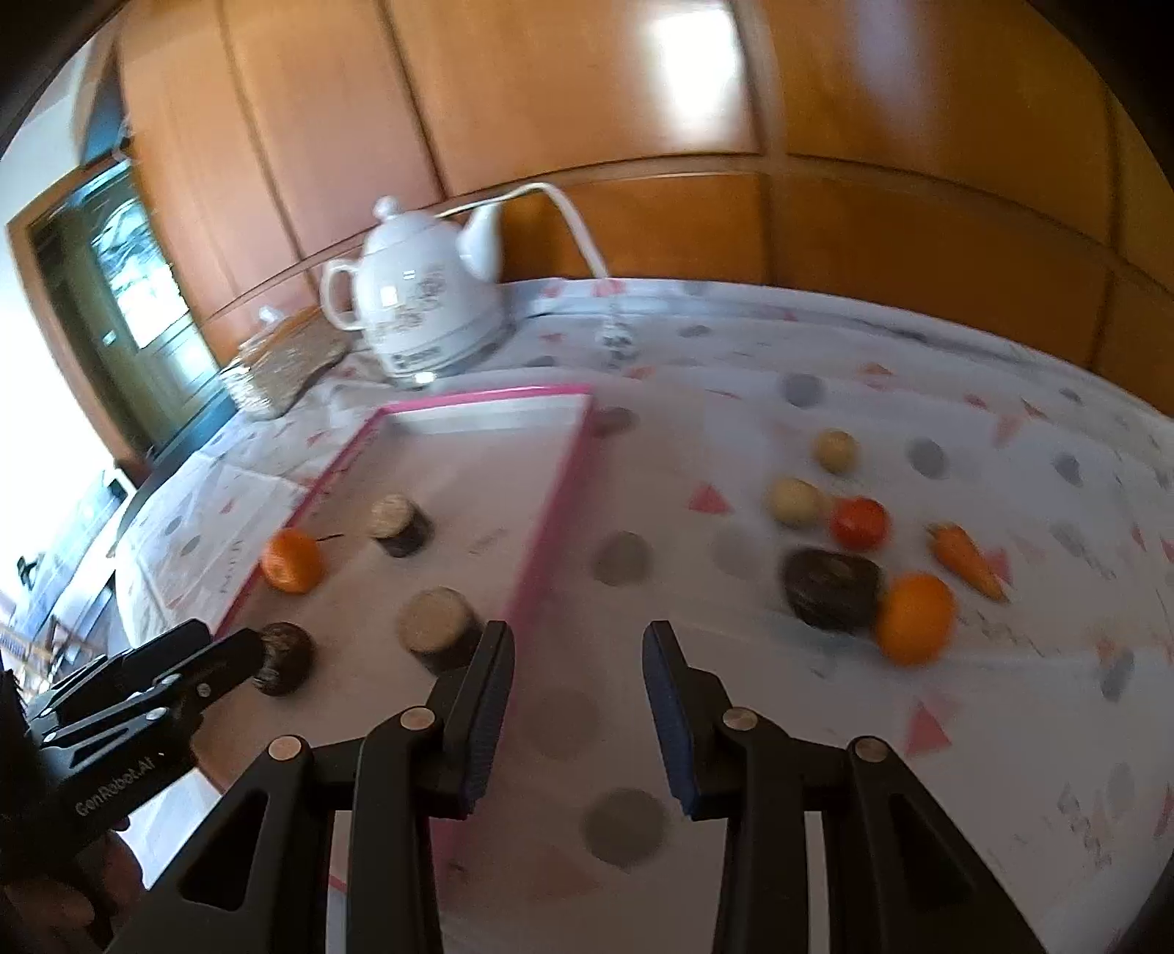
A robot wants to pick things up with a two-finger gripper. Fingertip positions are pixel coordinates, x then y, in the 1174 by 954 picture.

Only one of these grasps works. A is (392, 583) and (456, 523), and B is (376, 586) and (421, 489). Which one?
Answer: B

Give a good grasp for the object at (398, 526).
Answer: [[365, 559], [440, 507]]

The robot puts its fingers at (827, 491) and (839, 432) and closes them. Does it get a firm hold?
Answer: Yes

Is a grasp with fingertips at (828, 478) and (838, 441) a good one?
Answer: Yes

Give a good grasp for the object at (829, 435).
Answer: [[814, 434], [853, 486]]

